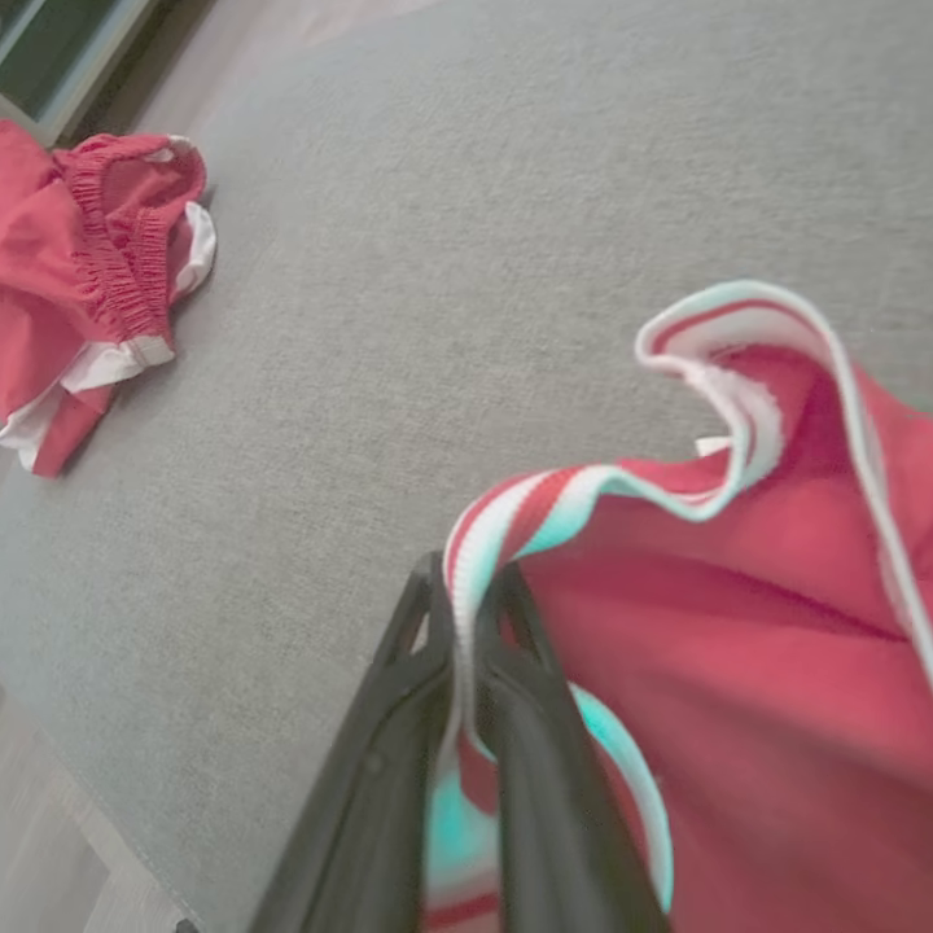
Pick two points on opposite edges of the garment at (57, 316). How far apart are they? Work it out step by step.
True size ≈ 19.0 cm
Edges: (12, 448), (119, 138)
Apparent size = √((119 - 12)² + (448 - 138)²) = 328 px
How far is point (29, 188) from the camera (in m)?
0.322
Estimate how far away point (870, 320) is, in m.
0.155
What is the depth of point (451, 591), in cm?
9.0
